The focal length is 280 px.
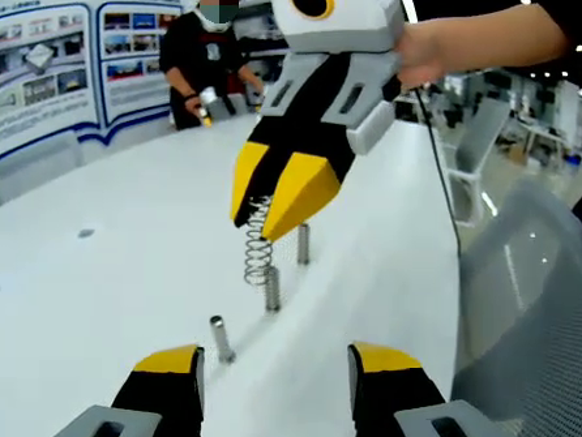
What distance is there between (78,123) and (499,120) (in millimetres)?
2611

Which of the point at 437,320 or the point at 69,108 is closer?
the point at 437,320

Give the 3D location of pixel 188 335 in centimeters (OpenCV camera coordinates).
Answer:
(-10.6, 12.4, 25.8)

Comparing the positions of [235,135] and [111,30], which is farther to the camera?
[111,30]

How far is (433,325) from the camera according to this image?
0.877 feet

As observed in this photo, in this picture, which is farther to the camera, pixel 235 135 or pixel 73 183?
pixel 235 135

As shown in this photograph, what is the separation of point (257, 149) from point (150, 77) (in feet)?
8.511

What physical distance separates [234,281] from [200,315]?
68mm

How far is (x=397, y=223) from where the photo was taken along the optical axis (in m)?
0.463

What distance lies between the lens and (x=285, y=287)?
12.96 inches

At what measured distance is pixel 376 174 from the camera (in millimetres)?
682

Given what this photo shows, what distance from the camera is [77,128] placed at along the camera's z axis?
1.592 m

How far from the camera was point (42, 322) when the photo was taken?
230 millimetres

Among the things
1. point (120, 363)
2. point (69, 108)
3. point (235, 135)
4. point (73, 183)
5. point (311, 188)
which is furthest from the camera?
point (69, 108)

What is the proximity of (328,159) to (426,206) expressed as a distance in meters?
0.466

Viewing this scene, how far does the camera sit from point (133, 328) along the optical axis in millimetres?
256

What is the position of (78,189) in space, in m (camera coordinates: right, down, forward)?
(-0.609, -0.084, 0.626)

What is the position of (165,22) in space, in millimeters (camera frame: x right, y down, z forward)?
(-1152, -1867, 1937)

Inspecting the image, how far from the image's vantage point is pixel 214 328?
206mm

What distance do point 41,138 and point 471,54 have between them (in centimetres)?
230.6

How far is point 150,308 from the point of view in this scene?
0.286 metres

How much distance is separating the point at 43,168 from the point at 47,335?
0.848 meters

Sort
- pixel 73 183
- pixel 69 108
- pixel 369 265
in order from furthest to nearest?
pixel 69 108, pixel 73 183, pixel 369 265
